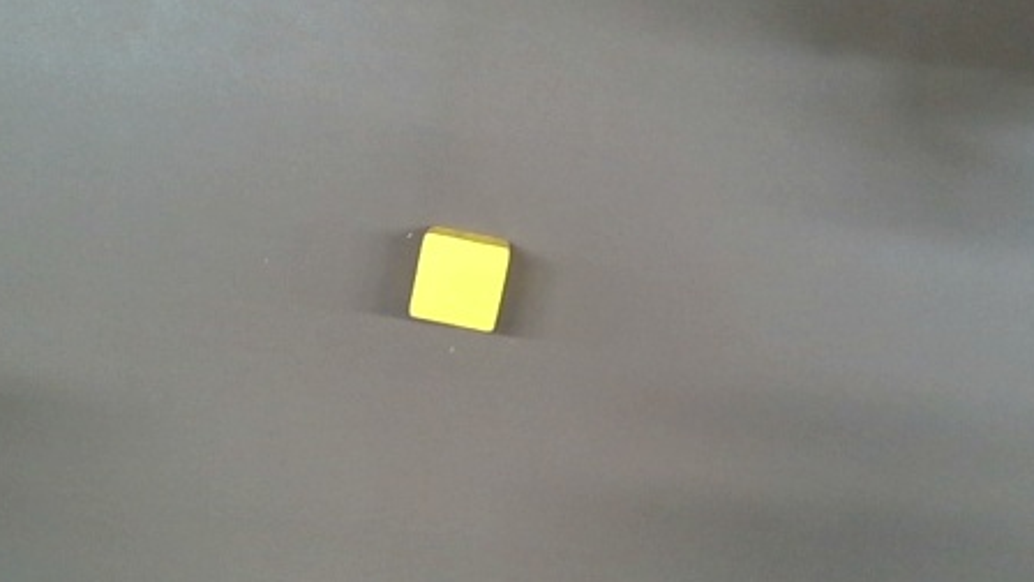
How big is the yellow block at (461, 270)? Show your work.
Physical span ≈ 5.3 cm
Edges: (451, 325), (469, 234)
Span in pixels = √((469 - 451)² + (325 - 234)²) = 93 px
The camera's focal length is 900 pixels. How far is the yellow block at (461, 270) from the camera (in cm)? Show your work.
Depth = focal length × physical span / span in pixels = 900 × 5.3 / 93 = 51.3 cm
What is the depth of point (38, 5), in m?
0.533
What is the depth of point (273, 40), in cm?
53.5
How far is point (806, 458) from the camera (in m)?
0.576
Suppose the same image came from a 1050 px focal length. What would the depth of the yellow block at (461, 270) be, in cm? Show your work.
Depth = focal length × physical span / span in pixels = 1050 × 5.3 / 93 = 59.8 cm
